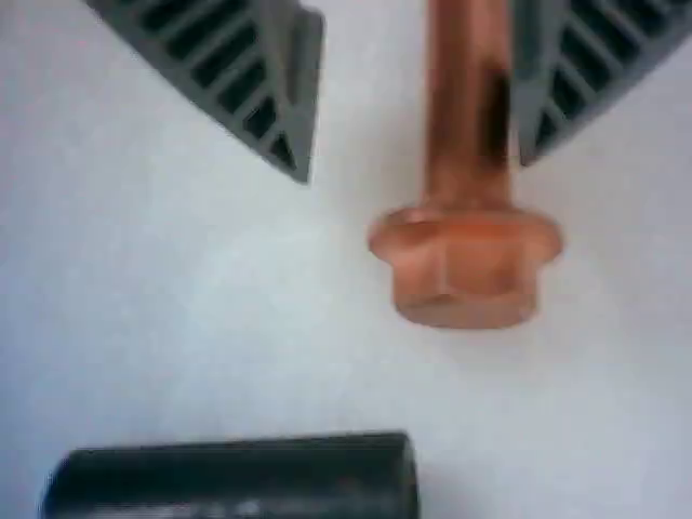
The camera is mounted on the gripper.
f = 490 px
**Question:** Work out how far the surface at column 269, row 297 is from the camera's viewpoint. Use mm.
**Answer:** I'd say 149 mm.

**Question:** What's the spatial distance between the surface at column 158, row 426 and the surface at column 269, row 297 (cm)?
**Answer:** It comes to 6 cm.

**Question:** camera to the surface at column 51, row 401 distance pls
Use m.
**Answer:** 0.15 m, roughly.

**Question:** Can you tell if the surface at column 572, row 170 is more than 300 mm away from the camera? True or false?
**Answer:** false

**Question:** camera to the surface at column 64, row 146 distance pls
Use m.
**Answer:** 0.14 m from the camera.

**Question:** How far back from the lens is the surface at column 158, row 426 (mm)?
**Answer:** The depth is 155 mm.

